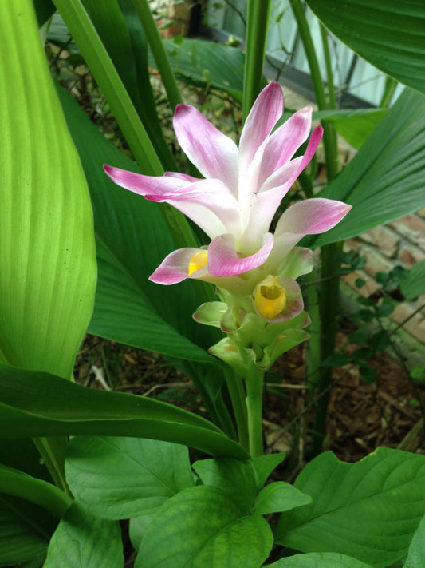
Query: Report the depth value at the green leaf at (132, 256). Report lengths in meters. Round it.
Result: 0.48 meters
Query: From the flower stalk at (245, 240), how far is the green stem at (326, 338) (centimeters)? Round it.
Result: 30 centimeters
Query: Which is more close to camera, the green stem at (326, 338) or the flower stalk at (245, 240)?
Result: The flower stalk
